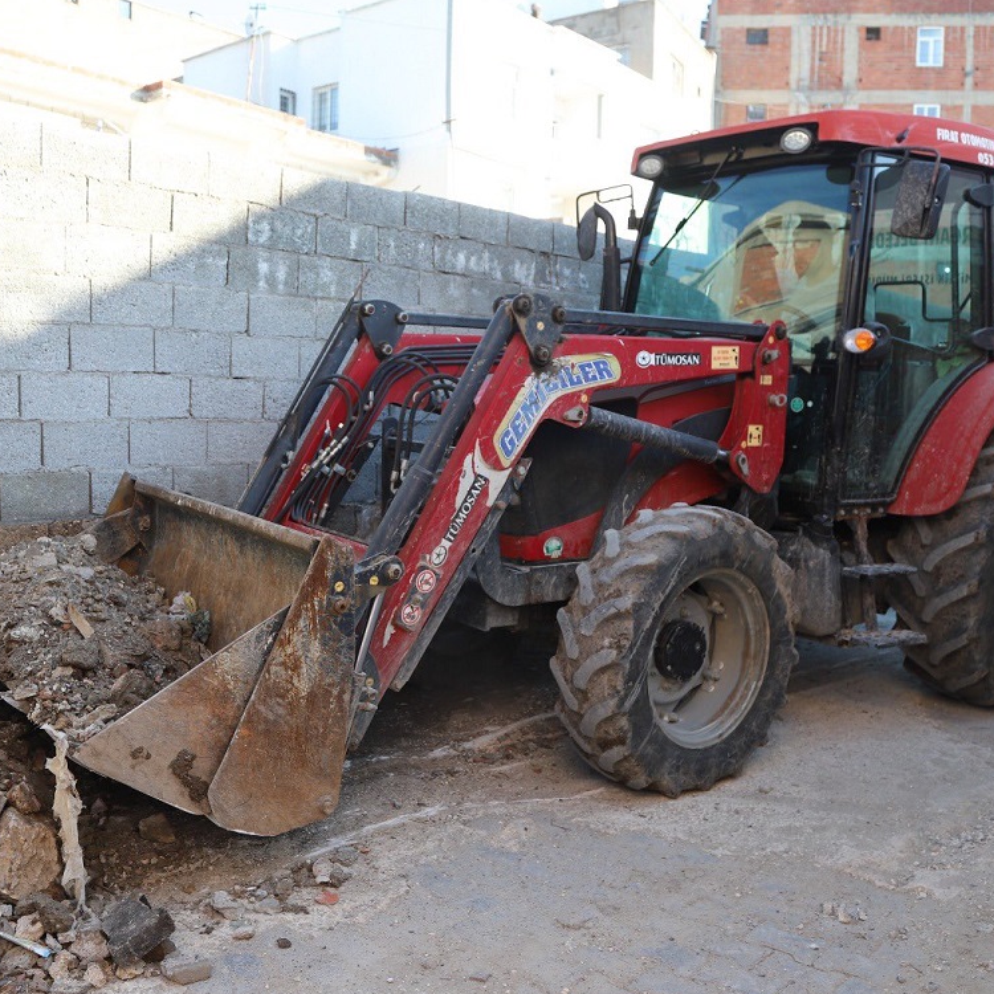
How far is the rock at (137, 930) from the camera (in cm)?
317.6
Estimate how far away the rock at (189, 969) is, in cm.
311.9
